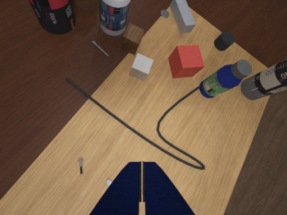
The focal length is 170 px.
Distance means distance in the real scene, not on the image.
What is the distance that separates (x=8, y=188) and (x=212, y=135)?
0.367 meters

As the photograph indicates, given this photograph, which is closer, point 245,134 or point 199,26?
point 245,134

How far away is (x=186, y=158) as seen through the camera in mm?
323

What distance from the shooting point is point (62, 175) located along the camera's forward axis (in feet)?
0.881

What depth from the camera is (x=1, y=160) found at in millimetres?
255

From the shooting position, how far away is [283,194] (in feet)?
3.659

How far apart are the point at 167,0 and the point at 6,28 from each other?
35.3 cm

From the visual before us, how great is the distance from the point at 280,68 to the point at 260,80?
0.134ft

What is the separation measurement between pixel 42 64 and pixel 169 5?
32.1 centimetres

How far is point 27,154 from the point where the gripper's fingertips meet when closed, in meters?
0.243

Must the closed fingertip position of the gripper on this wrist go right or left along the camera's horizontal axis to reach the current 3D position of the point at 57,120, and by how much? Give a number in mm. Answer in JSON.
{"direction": "left", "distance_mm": 148}

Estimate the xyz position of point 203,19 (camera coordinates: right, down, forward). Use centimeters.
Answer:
(15.3, -22.6, 42.6)

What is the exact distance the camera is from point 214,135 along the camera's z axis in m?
0.350

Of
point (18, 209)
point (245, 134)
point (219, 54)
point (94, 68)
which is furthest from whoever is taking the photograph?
point (219, 54)

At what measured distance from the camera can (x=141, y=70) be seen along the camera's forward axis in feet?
1.018

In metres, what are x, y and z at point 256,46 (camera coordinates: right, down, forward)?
(0.304, -0.165, 0.447)

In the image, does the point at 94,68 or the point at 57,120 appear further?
the point at 94,68

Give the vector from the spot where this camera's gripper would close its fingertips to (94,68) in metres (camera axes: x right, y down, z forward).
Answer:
(-0.095, -0.116, 0.216)

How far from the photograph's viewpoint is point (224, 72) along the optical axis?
29.9 cm

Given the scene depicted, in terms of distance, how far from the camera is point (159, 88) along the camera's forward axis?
347 mm

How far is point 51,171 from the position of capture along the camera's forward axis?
26.6cm

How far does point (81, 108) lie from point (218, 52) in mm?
347

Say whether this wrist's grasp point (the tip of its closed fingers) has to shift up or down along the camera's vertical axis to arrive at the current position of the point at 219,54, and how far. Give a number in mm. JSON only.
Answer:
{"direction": "up", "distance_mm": 171}

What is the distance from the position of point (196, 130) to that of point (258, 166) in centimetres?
108.3

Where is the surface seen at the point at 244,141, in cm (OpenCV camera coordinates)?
(22.2, 7.4, 36.4)

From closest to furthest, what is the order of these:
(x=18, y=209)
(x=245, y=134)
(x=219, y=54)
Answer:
(x=18, y=209), (x=245, y=134), (x=219, y=54)
